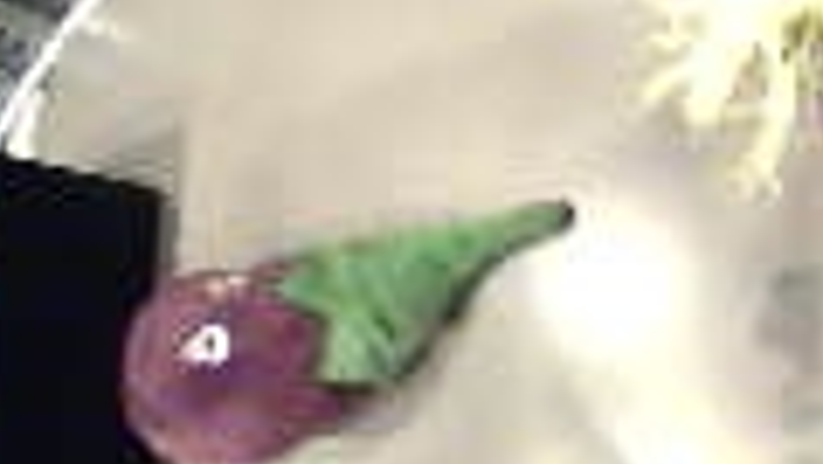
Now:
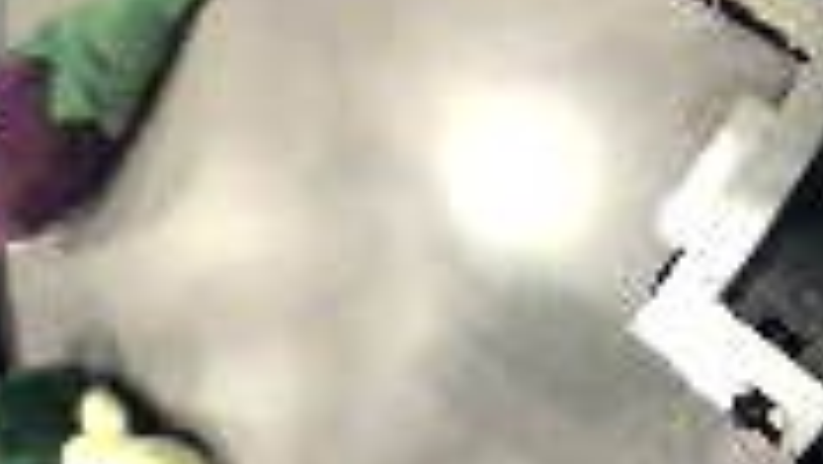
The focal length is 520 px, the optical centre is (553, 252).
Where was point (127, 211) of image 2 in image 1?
[372, 443]
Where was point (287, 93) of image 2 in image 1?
[604, 391]
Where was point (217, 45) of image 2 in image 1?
[507, 309]
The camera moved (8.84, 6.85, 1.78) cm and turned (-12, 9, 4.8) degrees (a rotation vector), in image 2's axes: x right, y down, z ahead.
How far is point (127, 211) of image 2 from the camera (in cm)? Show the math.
Match in image 1: (372, 443)
Lens distortion: too large to triangulate
Depth by eye ≈ 20.2 cm
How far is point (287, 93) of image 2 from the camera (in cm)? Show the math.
Match in image 1: (604, 391)
Lens distortion: too large to triangulate
Depth by eye ≈ 17.3 cm
